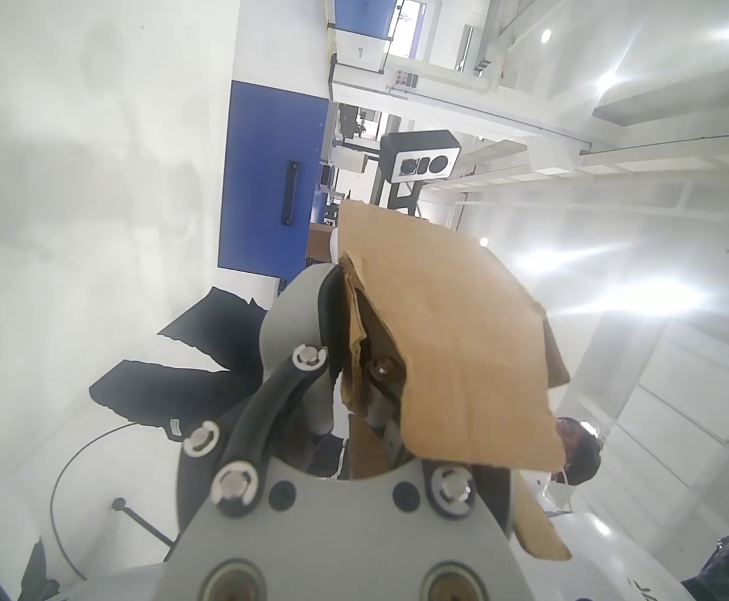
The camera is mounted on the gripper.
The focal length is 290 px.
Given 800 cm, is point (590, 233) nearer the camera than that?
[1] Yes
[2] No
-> [1]
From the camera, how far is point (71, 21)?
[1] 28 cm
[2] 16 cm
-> [2]
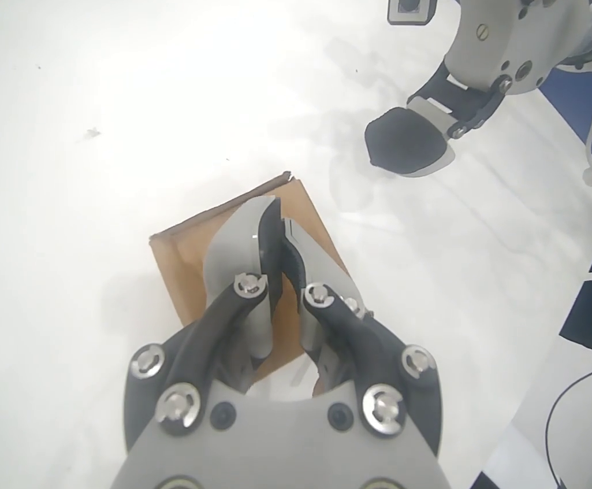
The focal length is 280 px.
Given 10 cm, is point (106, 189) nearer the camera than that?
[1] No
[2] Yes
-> [1]
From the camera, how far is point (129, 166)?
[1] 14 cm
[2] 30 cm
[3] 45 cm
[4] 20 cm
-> [4]
